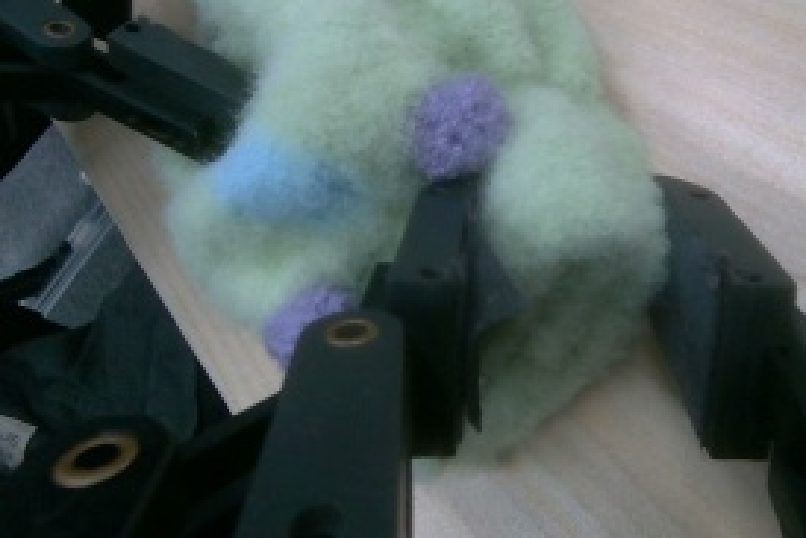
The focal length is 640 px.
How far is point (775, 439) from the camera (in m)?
0.072
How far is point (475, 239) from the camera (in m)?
0.084
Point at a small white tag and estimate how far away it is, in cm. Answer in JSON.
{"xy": [7, 433], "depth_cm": 29.3}
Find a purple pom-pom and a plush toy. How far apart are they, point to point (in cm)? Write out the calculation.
Purple pom-pom: pixel (463, 119), depth ≈ 8.9 cm
Plush toy: pixel (422, 66), depth ≈ 9.3 cm
Offset in the image plane ≈ 1.0 cm
Depth offset = 9.3 - 8.9 = 0.4 cm
Straight-line distance = √(offset in the image plane² + depth offset²) = √(1.0² + 0.4²) = 1.1 cm
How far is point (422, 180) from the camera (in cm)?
9.1
